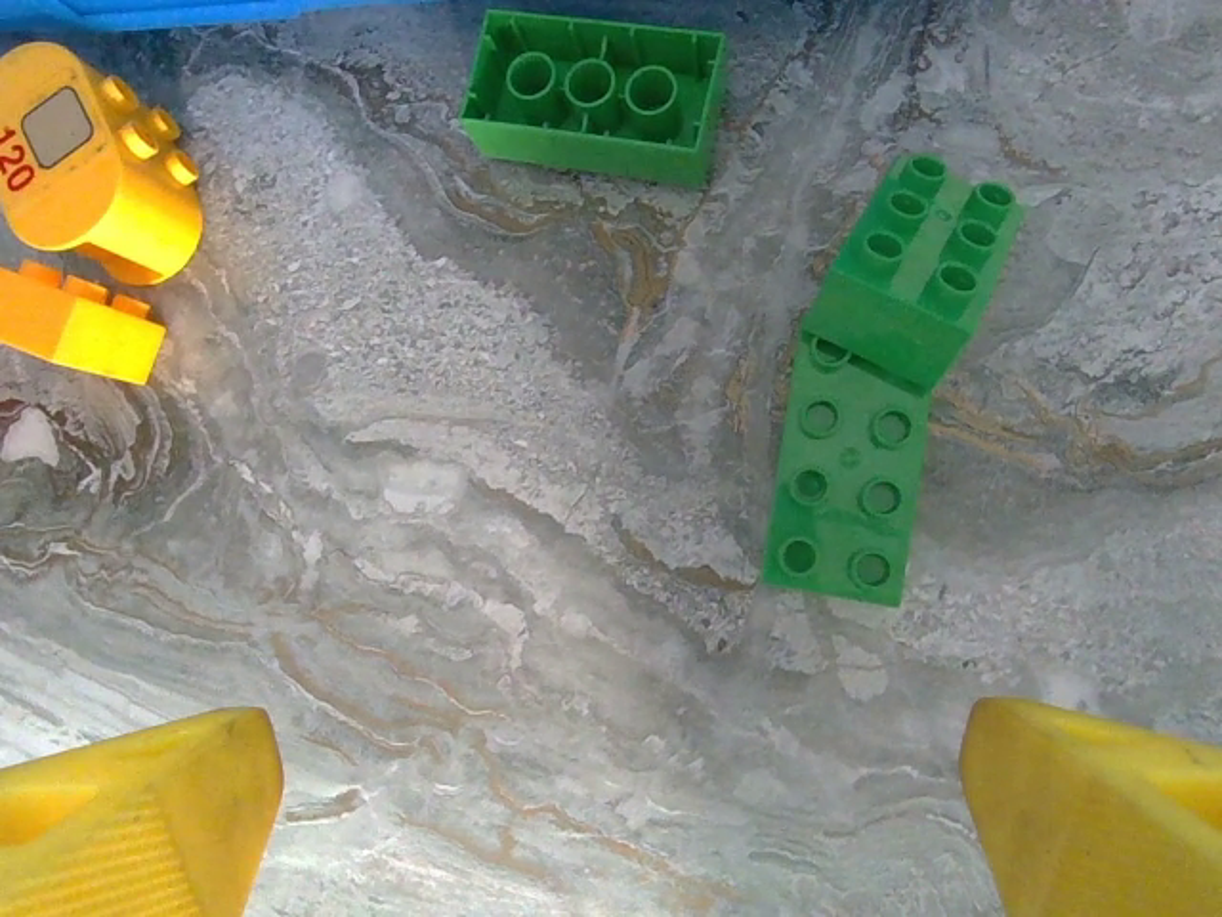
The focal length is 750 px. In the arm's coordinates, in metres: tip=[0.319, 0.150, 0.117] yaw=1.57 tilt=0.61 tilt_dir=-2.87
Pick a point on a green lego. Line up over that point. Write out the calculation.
Green lego: at (569, 94)
Going straight down, the gripper lands at: (694, 652)
Offset right in the image ~ -0.024 m
Offset up in the image ~ 0.141 m
Image right, in the arm's axes = (cos(yaw), sin(yaw)) = (cos(1.57), sin(1.57)) = (0.001, 1.000)
Image up, in the arm's axes = (-sin(yaw), cos(yaw)) = (-1.000, 0.001)
Move = offset right * image right + offset up * image up = -0.024 * (0.001, 1.000) + 0.141 * (-1.000, 0.001) = (-0.141, -0.024) m
Goal = tip + move = (0.319, 0.150) + (-0.141, -0.024) = (0.178, 0.126) m
Length of the move = sqrt((-0.141)**2 + (-0.024)**2) = 0.143 m
Lined up before moving (within 0.02 m)? 0.143 >= 0.02, so no
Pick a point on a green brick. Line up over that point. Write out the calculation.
Green brick: at (909, 285)
Going straight down, the gripper lands at: (694, 652)
Offset right in the image ~ 0.051 m
Offset up in the image ~ 0.079 m
Image right, in the arm's axes = (cos(yaw), sin(yaw)) = (cos(1.57), sin(1.57)) = (0.001, 1.000)
Image up, in the arm's axes = (-sin(yaw), cos(yaw)) = (-1.000, 0.001)
Move = offset right * image right + offset up * image up = 0.051 * (0.001, 1.000) + 0.079 * (-1.000, 0.001) = (-0.079, 0.051) m
Goal = tip + move = (0.319, 0.150) + (-0.079, 0.051) = (0.240, 0.201) m
Length of the move = sqrt((-0.079)**2 + 0.051**2) = 0.094 m
Lined up before moving (within 0.02 m)? 0.094 >= 0.02, so no
